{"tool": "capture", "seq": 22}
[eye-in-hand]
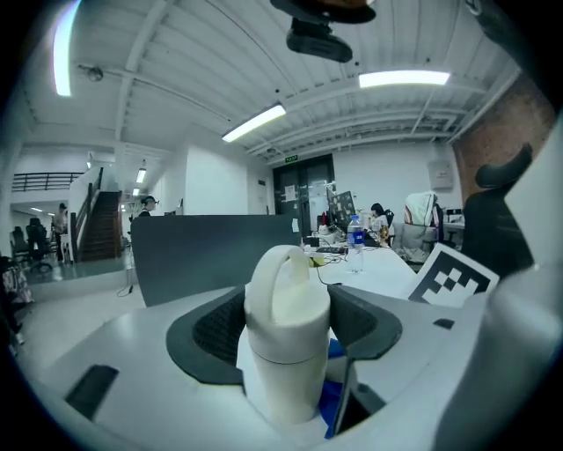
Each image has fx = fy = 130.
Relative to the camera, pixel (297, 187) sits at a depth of 3.83 m.
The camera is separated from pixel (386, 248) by 0.74 m.
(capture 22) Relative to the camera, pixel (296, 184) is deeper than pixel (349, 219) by 2.88 m.
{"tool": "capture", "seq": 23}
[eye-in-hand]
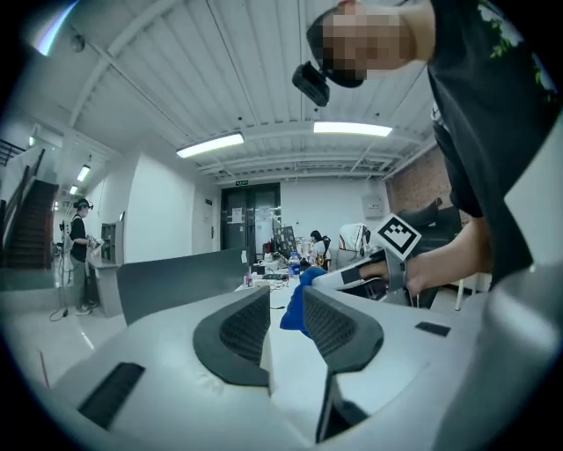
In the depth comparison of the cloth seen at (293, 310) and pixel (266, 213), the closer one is the cloth seen at (293, 310).
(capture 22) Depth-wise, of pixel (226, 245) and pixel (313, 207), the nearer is pixel (226, 245).
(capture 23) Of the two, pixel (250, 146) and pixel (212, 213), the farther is pixel (212, 213).
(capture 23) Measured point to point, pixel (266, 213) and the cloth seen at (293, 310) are 3.70 m apart.
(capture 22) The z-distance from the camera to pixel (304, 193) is 3.75 m.
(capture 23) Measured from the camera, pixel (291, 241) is 1.13 m away.
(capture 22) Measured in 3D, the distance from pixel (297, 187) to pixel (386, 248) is 3.33 m.
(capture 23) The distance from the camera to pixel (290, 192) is 3.65 m.
